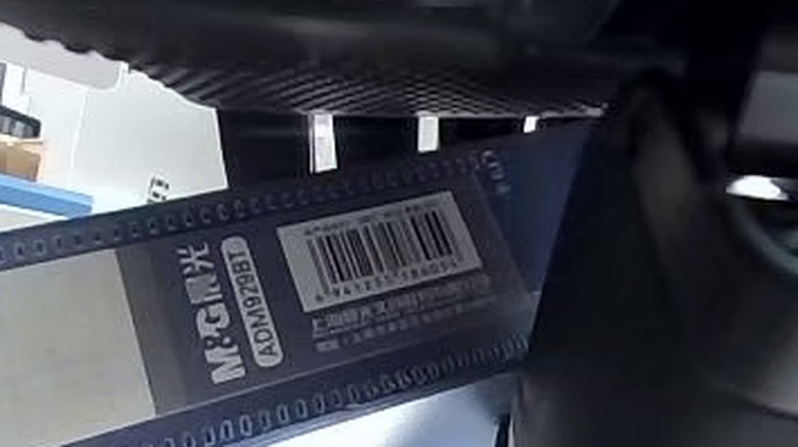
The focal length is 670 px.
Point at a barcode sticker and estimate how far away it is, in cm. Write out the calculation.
Location: (381, 250)
Edges: (290, 271), (466, 226)
Span in the image = sqrt((466 - 290)^2 + (271 - 226)^2) = 182 px
True span: about 2.4 cm
Distance from the camera = focal length * true span / span in the image = 670 * 2.4 / 182 = 8.8 cm
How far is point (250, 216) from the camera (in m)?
0.090
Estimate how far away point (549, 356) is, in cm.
5.8
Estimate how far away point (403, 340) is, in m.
0.085
